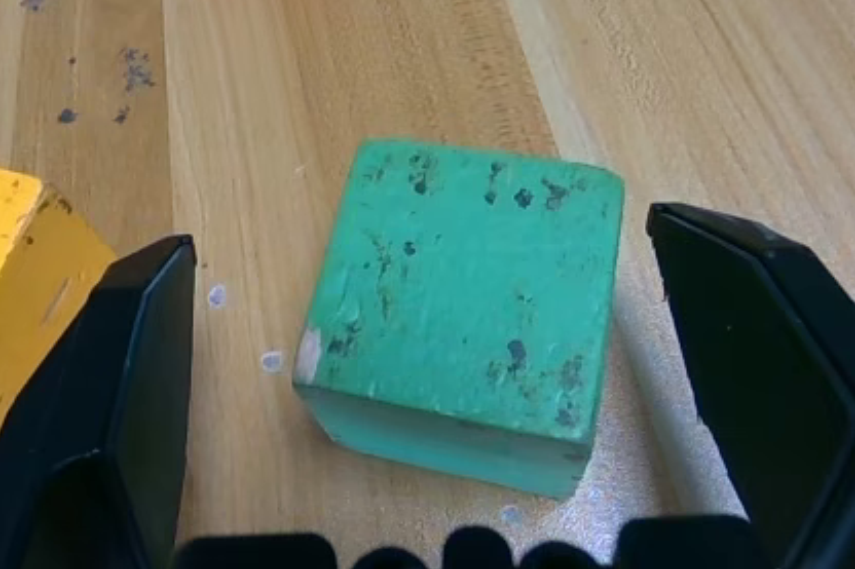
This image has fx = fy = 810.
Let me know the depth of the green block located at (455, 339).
about 10.6 centimeters

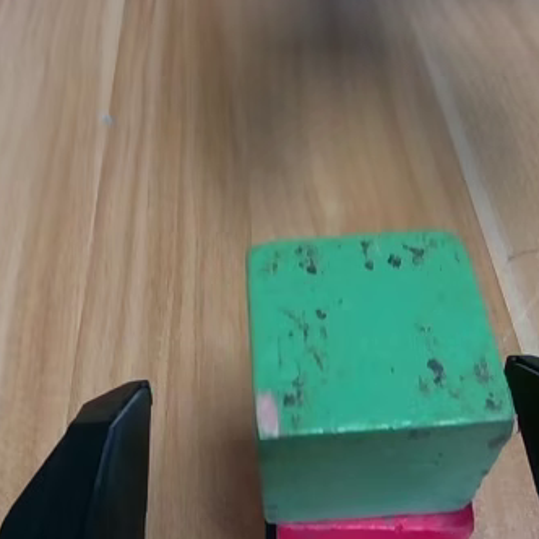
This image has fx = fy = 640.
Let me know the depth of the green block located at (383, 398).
about 10.0 centimeters

